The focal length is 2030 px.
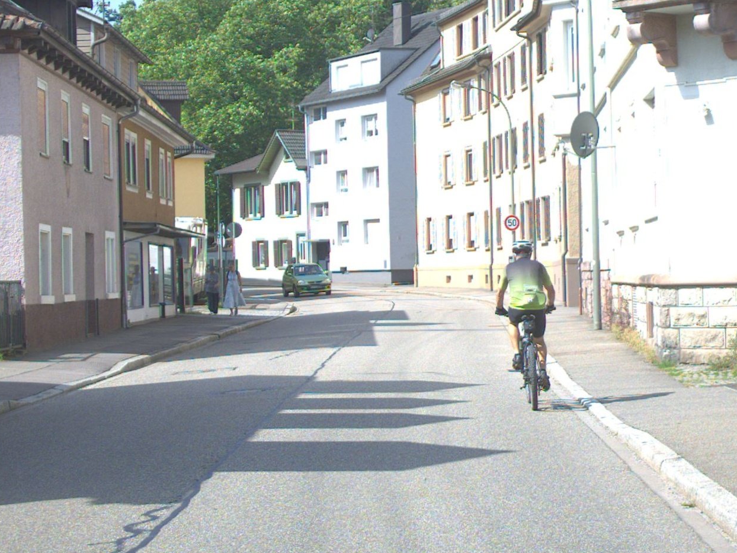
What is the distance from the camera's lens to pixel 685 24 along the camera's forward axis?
26.6 metres

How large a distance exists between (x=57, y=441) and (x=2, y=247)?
1707 cm

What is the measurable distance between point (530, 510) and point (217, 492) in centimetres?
233

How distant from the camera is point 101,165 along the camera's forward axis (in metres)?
42.5

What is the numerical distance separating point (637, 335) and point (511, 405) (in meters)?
12.7

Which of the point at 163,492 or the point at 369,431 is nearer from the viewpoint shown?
the point at 163,492

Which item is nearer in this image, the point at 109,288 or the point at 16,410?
the point at 16,410

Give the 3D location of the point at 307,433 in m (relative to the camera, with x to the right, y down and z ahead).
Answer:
(-0.55, 1.42, 18.50)

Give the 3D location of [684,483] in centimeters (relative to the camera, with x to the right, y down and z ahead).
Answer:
(220, 143, 1405)

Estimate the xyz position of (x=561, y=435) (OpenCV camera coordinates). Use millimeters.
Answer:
(1723, 1413, 18093)

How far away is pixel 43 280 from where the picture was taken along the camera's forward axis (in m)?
35.9

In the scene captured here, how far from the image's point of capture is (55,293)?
121ft

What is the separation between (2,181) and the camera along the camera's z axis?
3592 centimetres

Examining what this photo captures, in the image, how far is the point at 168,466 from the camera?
15.9 meters

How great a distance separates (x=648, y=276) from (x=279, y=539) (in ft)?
71.6

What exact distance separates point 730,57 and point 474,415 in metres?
7.97

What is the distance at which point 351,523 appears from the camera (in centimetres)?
1207

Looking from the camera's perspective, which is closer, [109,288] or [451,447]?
[451,447]

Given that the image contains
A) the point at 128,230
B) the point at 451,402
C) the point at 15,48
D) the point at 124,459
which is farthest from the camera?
the point at 128,230

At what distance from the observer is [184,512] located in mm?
12559

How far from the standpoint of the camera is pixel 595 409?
21183 mm

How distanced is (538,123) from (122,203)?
32.6 meters

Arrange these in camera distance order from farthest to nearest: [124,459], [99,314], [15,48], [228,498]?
1. [99,314]
2. [15,48]
3. [124,459]
4. [228,498]
